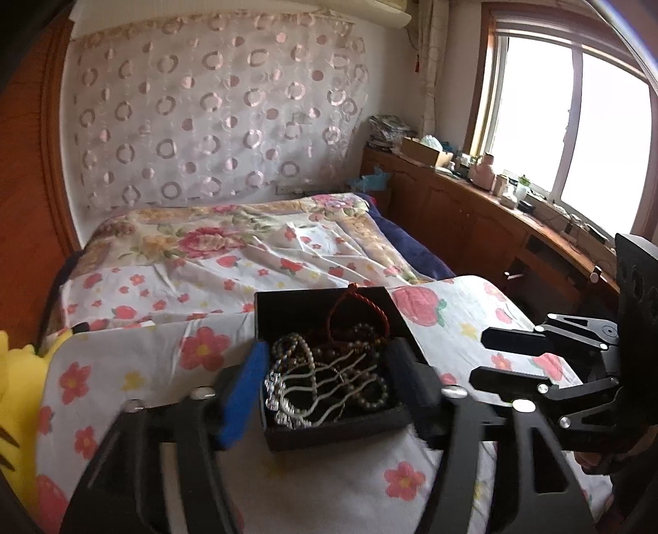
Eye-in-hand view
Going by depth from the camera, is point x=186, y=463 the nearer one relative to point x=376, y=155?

yes

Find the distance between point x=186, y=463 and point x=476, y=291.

about 427mm

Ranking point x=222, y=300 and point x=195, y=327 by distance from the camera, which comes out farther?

point x=222, y=300

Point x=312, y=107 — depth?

about 1568mm

